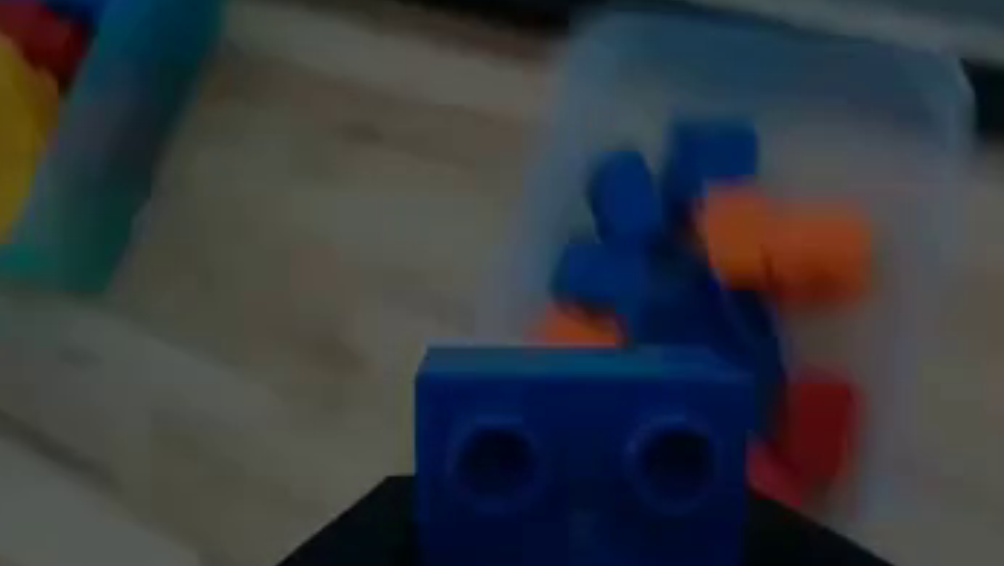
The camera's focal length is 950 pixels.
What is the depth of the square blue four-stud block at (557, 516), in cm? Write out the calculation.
Actual size ≈ 3.1 cm
Edges: (416, 516), (744, 516)
Size in the image = 744 − 416 = 328 px
Distance from the camera = focal length × actual size ÷ size in the image = 950 × 3.1 ÷ 328 = 9.0 cm
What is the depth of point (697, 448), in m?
0.090
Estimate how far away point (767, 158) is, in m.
0.348
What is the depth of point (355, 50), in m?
0.424
